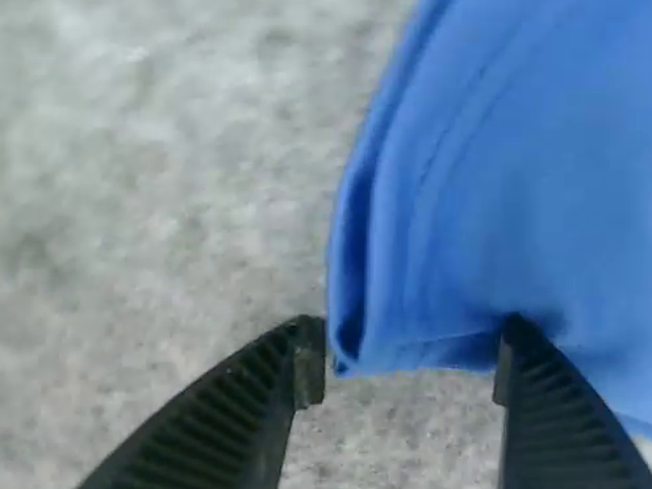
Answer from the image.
> What depth would a depth sensor at the camera report for the point at (454,224)?
13.0cm.
> Please report the distance between the lens and the point at (634,80).
11.7cm.
> Let me know the depth of the point at (360,335).
13.3cm.
